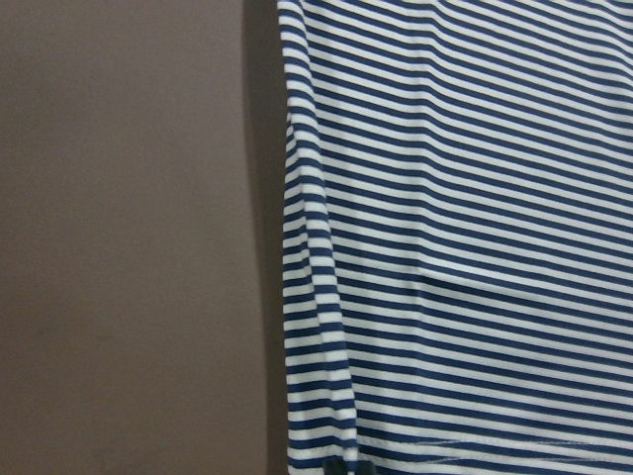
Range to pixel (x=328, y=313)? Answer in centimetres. The distance from the camera to pixel (x=328, y=313) is 16.3 cm.
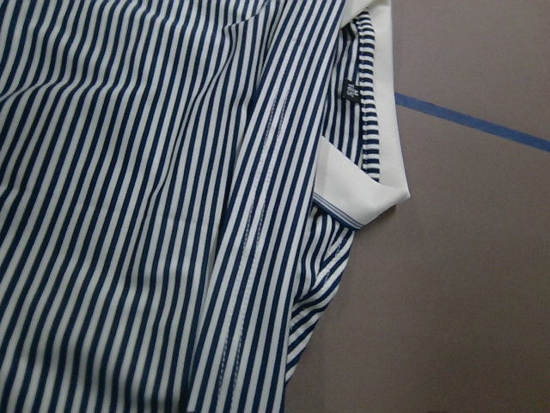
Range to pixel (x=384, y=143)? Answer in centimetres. The distance from the camera to pixel (x=384, y=143) is 26.0 cm.
